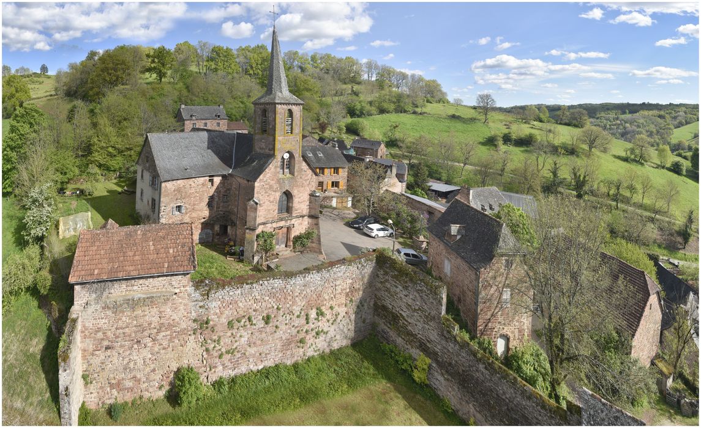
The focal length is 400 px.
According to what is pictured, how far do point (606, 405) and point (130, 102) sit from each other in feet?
209

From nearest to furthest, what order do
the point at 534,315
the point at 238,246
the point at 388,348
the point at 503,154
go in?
the point at 388,348, the point at 534,315, the point at 238,246, the point at 503,154

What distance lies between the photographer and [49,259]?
21.9m

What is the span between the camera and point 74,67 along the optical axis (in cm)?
7581

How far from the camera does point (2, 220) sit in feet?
99.0

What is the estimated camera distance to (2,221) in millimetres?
30109

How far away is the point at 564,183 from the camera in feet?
230

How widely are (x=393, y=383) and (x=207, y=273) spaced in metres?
13.4

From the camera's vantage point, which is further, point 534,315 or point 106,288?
point 534,315

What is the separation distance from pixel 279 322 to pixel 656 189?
69601mm

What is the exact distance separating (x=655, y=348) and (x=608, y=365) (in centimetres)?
793

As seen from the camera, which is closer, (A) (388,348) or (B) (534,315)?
(A) (388,348)

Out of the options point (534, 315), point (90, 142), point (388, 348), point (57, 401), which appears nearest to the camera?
point (57, 401)

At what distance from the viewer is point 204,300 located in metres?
16.3

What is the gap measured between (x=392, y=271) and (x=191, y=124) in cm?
5994

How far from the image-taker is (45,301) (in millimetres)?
20203

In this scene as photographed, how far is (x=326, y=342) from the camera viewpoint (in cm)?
1978

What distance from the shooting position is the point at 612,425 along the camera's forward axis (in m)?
12.9

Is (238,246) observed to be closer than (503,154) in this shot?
Yes

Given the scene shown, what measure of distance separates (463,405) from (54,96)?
85.0 metres

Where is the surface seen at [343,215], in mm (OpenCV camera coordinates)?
(-781, 178, 46750)

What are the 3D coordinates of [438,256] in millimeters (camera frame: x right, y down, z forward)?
(5564, 2704, 25609)

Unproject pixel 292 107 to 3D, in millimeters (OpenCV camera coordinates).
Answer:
(-4173, -7702, 29219)
